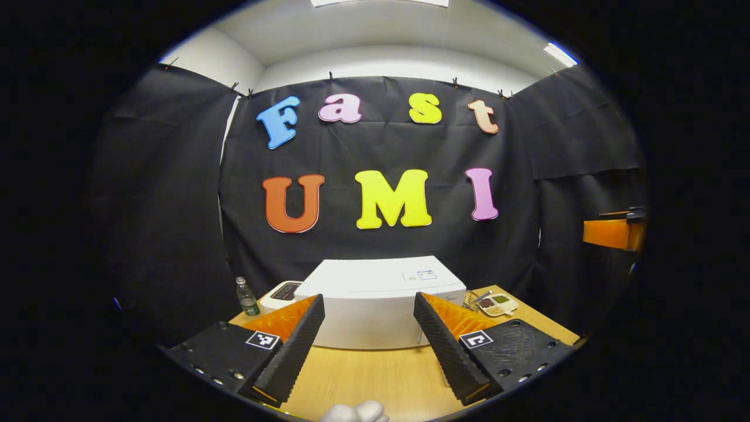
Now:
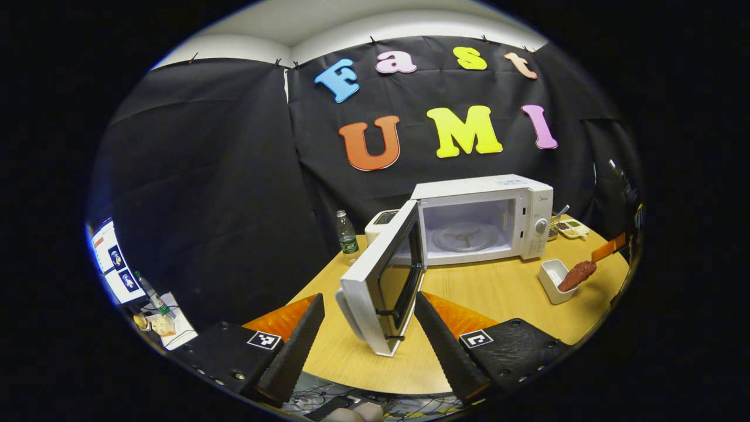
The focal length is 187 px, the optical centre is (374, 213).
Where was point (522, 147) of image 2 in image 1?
[456, 219]
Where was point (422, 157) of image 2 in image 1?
[341, 226]
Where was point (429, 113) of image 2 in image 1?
[357, 176]
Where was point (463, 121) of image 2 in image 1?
[393, 187]
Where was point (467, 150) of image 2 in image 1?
[391, 222]
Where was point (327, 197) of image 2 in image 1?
[243, 250]
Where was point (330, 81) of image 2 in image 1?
[270, 122]
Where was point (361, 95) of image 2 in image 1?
[294, 144]
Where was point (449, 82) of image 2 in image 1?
[390, 139]
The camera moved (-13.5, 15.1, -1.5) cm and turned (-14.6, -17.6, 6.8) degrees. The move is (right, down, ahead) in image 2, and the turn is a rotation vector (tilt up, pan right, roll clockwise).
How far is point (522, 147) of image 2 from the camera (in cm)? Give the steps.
In image 1: (456, 219)
Lens distortion: too large to triangulate
Depth by eye ≈ 68.9 cm
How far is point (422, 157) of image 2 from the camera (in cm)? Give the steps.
In image 1: (341, 226)
Lens distortion: too large to triangulate
Depth by eye ≈ 84.7 cm
